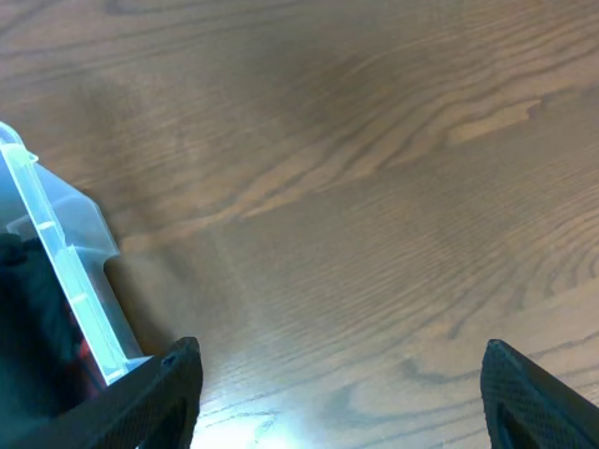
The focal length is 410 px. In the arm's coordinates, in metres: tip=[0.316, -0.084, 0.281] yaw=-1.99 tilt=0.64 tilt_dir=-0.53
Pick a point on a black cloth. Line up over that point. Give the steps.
Black cloth: pixel (4, 374)
Going straight down, the gripper lands at: (316, 325)
Gap right in the picture ≈ -0.202 m
Gap up in the picture ≈ -0.030 m
Picture right, in the arm's axes = (cos(yaw), sin(yaw)) = (cos(-1.99), sin(-1.99)) = (-0.407, -0.913)
Picture up, in the arm's axes = (-sin(yaw), cos(yaw)) = (0.913, -0.407)
Move = gap right * picture right + gap up * picture up = -0.202 * (-0.407, -0.913) + (-0.030) * (0.913, -0.407) = (0.055, 0.197) m
Goal = tip + move = (0.316, -0.084) + (0.055, 0.197) = (0.371, 0.113) m
Distance to move = sqrt(0.055^2 + 0.197^2) = 0.205 m
Lined up to begin with (within 0.02 m)? 0.205 >= 0.02, so no
